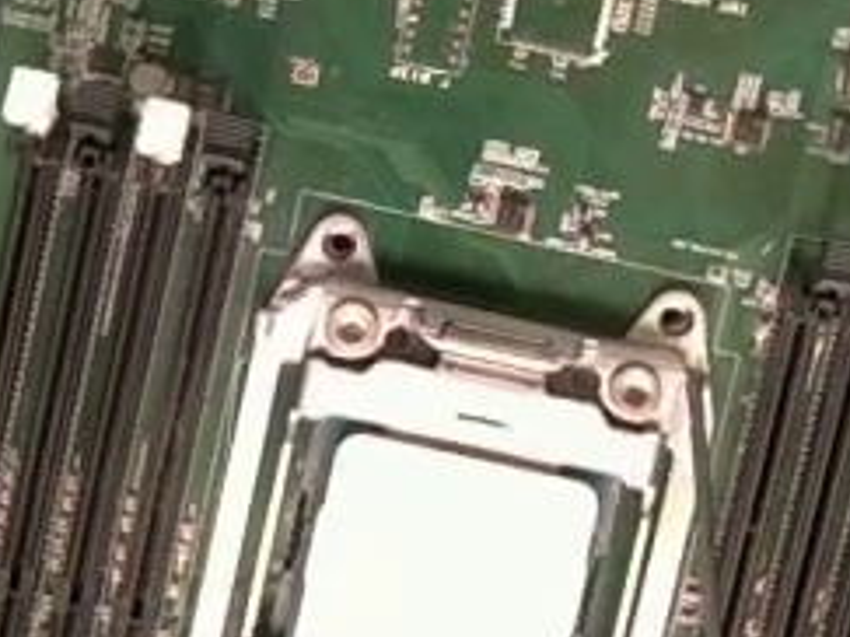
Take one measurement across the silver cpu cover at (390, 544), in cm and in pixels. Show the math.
True span ≈ 7.8 cm
Opposite edges: (213, 504), (674, 608)
Span in pixels = √((674 − 213)² + (608 − 504)²) = 473 px
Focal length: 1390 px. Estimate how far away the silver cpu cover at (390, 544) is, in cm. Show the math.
Distance from the camera = focal length × true span / span in pixels = 1390 × 7.8 / 473 = 22.9 cm
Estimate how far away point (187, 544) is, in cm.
22.7
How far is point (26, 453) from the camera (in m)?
0.224
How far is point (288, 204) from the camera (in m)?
0.225
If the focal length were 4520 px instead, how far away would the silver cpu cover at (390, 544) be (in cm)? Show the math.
Distance from the camera = focal length × true span / span in pixels = 4520 × 7.8 / 473 = 74.5 cm
